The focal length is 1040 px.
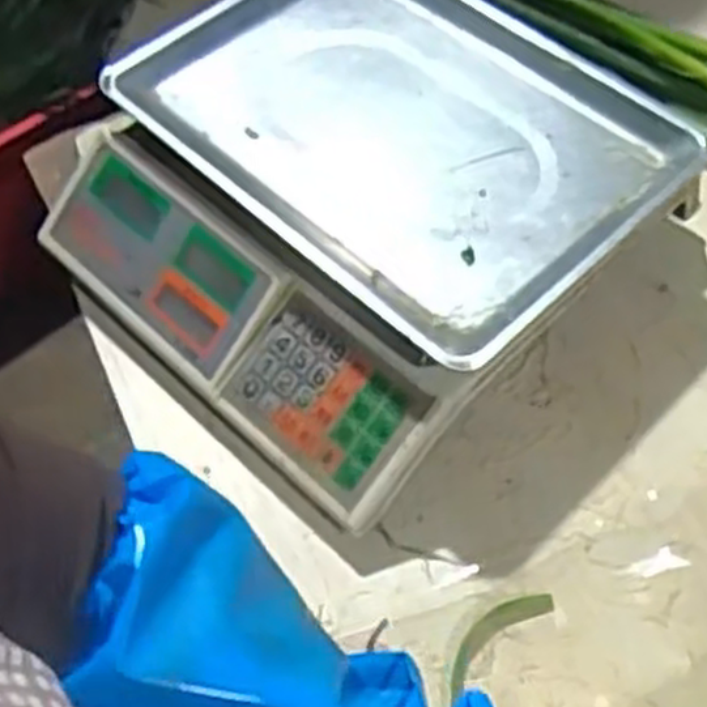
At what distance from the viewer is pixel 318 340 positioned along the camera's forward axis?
622mm

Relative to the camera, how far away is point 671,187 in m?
0.633

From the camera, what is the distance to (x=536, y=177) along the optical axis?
654mm

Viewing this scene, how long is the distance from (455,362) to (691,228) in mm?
255

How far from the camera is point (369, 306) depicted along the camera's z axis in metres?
0.594

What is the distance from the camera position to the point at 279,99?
0.701 m

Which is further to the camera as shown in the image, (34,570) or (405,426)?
(405,426)

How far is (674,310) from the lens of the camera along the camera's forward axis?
2.285ft

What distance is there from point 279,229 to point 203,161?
0.079m

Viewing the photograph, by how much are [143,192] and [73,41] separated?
2.971 feet

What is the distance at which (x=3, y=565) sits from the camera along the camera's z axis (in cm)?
31.6

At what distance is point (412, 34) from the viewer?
739mm

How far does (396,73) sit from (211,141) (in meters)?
0.137

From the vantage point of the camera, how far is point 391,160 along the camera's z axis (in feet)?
2.180

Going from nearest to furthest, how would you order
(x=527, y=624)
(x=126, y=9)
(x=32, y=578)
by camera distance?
(x=32, y=578), (x=527, y=624), (x=126, y=9)

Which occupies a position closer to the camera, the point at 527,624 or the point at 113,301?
the point at 527,624

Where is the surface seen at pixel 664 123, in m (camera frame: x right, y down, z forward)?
(0.202, -0.150, 0.662)

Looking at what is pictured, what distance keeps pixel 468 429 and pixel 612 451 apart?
89 millimetres

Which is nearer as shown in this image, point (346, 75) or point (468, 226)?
point (468, 226)

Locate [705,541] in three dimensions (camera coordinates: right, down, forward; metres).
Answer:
(0.204, 0.108, 0.602)

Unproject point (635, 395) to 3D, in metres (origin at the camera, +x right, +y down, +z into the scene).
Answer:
(0.181, 0.026, 0.663)

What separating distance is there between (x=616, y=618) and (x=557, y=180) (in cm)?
26.6

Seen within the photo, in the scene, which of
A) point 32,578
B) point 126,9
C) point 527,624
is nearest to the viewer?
point 32,578
